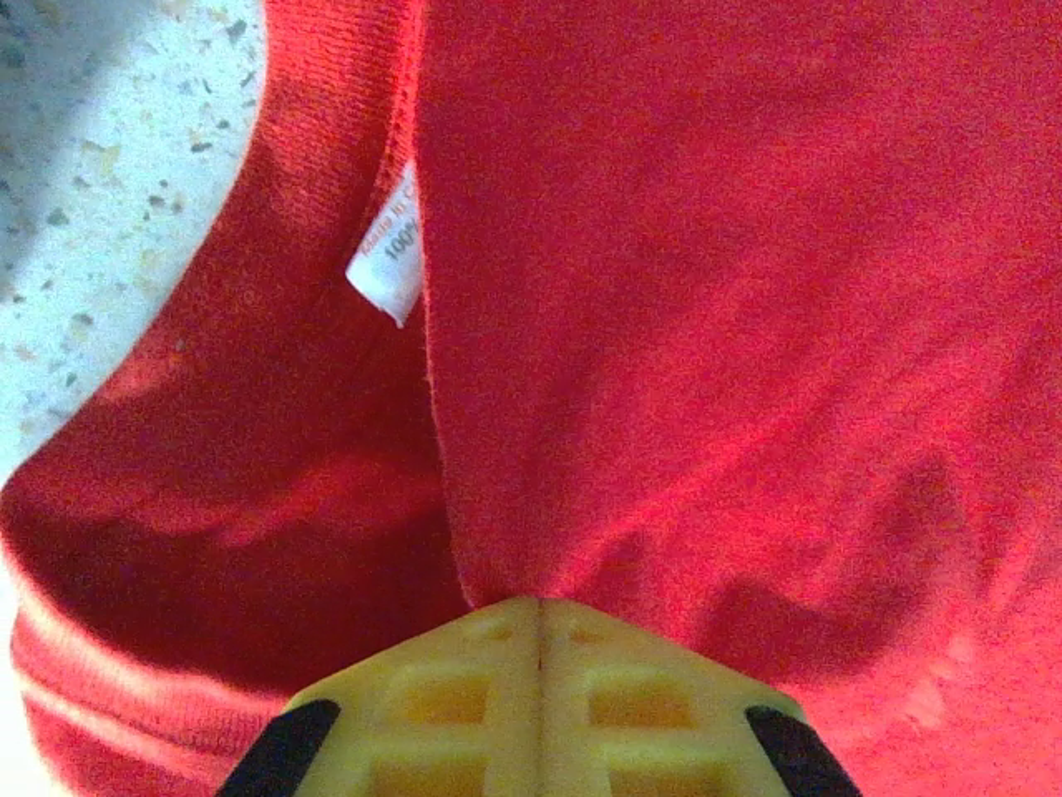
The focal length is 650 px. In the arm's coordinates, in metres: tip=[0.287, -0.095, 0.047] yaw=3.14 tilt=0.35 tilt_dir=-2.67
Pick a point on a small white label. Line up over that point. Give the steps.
Small white label: at (385, 269)
Where the gripper would land: (491, 534)
Offset right in the picture: about -0.016 m
Offset up in the picture: about 0.050 m
Picture right, in the arm's axes = (cos(yaw), sin(yaw)) = (cos(3.14), sin(3.14)) = (-1.000, 0.002)
Picture up, in the arm's axes = (-sin(yaw), cos(yaw)) = (-0.002, -1.000)
Move = offset right * picture right + offset up * picture up = -0.016 * (-1.000, 0.002) + 0.050 * (-0.002, -1.000) = (0.016, -0.050) m
Target = tip + move = (0.287, -0.095) + (0.016, -0.050) = (0.303, -0.145) m
Length of the move = sqrt(0.016^2 + (-0.050)^2) = 0.052 m
Lined up to begin with (within 0.02 m)? 0.052 >= 0.02, so no
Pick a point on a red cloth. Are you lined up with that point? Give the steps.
Red cloth: at (739, 410)
Where the gripper would land: (491, 534)
Offset right in the picture: about 0.050 m
Offset up in the picture: about 0.019 m
Picture right, in the arm's axes = (cos(yaw), sin(yaw)) = (cos(3.14), sin(3.14)) = (-1.000, 0.002)
Picture up, in the arm's axes = (-sin(yaw), cos(yaw)) = (-0.002, -1.000)
Move = offset right * picture right + offset up * picture up = 0.050 * (-1.000, 0.002) + 0.019 * (-0.002, -1.000) = (-0.050, -0.019) m
Target = tip + move = (0.287, -0.095) + (-0.050, -0.019) = (0.237, -0.114) m
Length of the move = sqrt((-0.050)^2 + (-0.019)^2) = 0.053 m
Lined up (within 0.02 m)? 0.053 >= 0.02, so no
